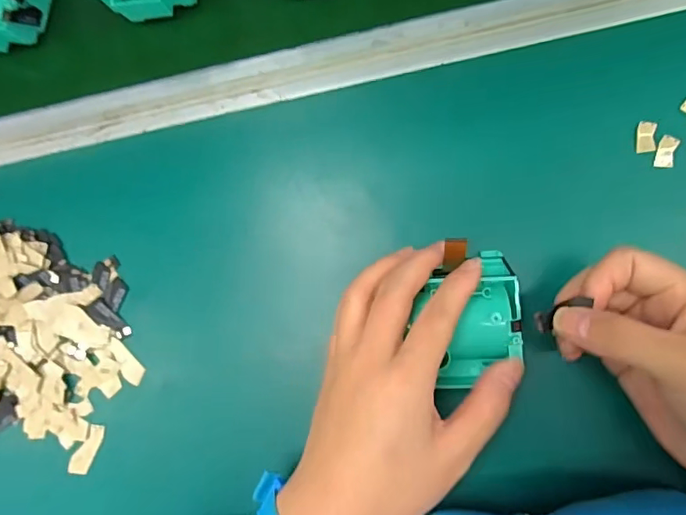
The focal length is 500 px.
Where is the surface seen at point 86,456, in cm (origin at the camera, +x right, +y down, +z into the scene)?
(-17.9, 13.7, 35.8)

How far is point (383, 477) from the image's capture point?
0.824 ft

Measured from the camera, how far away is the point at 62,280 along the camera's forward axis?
1.180ft

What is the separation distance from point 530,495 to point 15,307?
37.3 cm

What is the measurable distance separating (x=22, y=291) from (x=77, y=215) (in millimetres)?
64

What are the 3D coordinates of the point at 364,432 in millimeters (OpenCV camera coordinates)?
(10, 85, 253)

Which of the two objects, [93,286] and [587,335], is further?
[93,286]

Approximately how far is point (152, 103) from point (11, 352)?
20.3 cm

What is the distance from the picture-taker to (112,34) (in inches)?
14.82

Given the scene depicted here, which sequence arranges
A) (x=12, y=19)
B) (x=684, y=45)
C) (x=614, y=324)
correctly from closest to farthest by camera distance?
1. (x=614, y=324)
2. (x=684, y=45)
3. (x=12, y=19)

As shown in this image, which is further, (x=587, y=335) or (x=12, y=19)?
(x=12, y=19)

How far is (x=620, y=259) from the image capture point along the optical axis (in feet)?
0.876

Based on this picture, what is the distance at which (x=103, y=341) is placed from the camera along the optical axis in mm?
356

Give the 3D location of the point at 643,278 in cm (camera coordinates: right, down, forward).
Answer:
(15.6, 1.0, 26.1)

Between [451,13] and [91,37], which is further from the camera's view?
[91,37]

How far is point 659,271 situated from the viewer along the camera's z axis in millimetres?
259

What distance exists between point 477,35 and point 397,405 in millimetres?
251

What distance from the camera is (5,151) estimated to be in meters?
0.380

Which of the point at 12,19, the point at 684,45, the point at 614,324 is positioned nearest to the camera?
the point at 614,324

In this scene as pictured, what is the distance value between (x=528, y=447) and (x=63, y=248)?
35.5 centimetres

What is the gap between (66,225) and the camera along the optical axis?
0.370 metres

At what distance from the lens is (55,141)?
0.371 m

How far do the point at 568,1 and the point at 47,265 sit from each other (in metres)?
0.409
